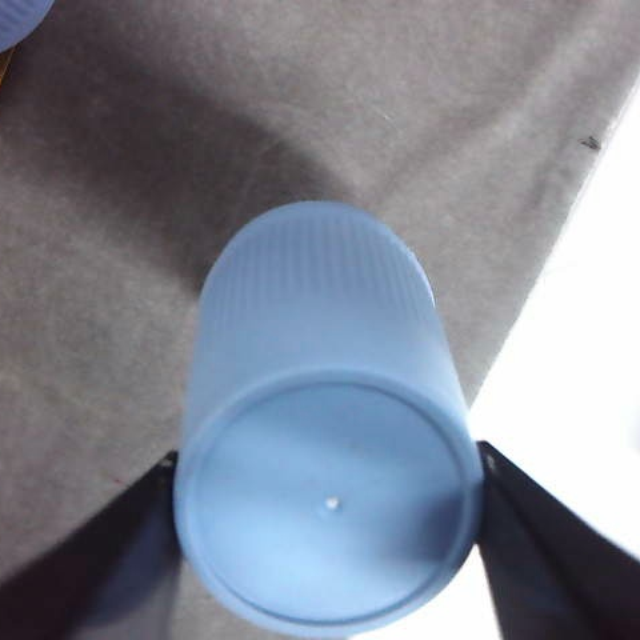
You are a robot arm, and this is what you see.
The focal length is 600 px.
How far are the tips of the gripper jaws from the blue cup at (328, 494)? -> Roughly 0.7 inches.
